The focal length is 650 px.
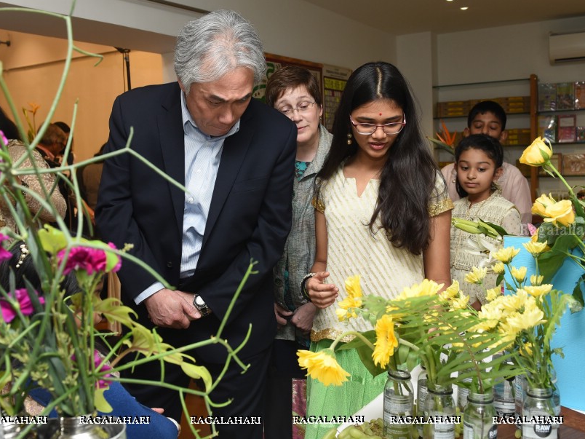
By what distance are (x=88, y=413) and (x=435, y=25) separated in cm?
715

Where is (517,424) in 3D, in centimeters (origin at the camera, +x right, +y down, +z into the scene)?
(40, 36, 118)

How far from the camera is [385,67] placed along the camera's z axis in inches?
72.9

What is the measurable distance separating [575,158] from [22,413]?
7184 mm

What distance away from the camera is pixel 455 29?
744 cm

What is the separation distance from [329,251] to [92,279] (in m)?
1.32

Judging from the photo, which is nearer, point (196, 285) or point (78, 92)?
point (196, 285)

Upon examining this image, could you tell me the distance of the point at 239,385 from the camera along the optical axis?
1.89 meters

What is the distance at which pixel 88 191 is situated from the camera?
5.30 metres

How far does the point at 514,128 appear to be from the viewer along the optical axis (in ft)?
24.0

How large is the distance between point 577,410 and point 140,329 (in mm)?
1008

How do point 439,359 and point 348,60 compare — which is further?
point 348,60

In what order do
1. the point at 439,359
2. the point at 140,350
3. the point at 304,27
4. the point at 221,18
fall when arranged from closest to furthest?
the point at 140,350, the point at 439,359, the point at 221,18, the point at 304,27

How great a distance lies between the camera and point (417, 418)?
1.11 metres

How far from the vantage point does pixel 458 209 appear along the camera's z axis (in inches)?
122

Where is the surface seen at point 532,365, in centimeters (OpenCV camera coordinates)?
(38, 23, 104)

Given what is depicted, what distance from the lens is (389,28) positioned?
7.28 metres

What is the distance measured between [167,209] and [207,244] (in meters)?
0.15

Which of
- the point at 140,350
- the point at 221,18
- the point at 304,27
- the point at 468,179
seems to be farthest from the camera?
the point at 304,27

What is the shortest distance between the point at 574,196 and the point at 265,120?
0.92 m

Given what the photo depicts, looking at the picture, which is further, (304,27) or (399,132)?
(304,27)

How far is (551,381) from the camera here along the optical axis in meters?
1.03

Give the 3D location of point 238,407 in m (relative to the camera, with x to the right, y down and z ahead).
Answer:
(-0.16, 0.54, 1.88)
